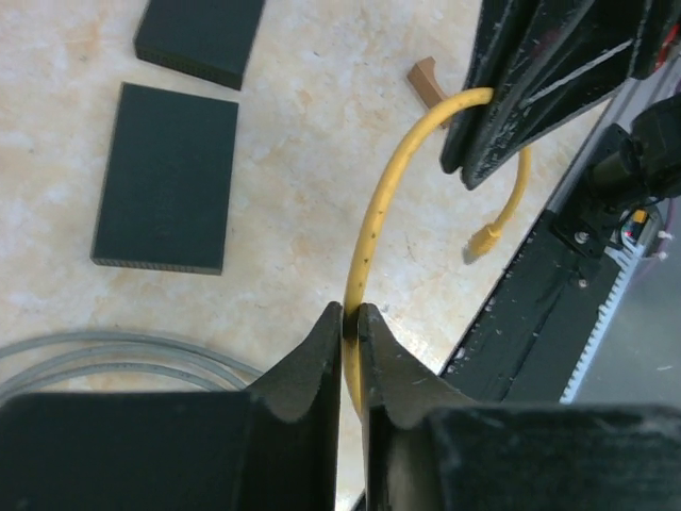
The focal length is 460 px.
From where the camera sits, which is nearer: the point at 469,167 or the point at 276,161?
the point at 469,167

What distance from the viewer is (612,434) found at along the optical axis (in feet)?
0.103

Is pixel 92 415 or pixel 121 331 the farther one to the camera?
pixel 121 331

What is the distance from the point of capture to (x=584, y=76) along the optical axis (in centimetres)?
18.2

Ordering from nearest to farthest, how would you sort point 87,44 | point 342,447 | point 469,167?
point 469,167 → point 342,447 → point 87,44

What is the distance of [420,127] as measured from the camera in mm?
149

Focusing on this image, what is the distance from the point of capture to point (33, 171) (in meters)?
0.382

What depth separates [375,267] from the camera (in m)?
0.445

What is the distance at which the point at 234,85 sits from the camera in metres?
0.447

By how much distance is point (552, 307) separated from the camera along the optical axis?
1.585 feet

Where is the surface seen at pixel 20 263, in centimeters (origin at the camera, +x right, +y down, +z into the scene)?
(-25.0, 0.6, 36.2)

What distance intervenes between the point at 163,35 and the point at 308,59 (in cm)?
14.4

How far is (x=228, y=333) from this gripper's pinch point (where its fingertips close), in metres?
0.265

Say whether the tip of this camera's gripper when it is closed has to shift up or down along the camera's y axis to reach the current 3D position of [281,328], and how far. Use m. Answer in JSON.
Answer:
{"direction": "down", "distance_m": 0.044}

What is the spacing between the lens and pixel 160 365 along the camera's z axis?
1.211 feet

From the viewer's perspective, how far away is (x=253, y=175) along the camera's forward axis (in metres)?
0.436

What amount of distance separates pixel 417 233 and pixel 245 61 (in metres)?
0.237

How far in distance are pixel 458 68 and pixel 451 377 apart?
358 millimetres

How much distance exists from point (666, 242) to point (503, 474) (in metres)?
0.658

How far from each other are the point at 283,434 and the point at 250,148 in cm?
42.4

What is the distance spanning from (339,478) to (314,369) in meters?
0.336

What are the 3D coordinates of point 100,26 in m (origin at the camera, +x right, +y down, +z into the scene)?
(-0.226, -0.216, 0.433)

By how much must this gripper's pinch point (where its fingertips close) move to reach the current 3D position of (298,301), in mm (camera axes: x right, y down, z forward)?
(-41, 22, 266)

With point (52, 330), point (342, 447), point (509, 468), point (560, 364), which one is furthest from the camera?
point (560, 364)

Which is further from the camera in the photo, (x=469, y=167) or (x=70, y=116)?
(x=70, y=116)

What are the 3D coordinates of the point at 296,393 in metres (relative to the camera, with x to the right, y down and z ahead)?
(-0.008, 0.023, 0.079)

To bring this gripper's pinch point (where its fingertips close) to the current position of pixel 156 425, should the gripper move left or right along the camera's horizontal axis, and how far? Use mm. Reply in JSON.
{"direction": "left", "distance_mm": 16}
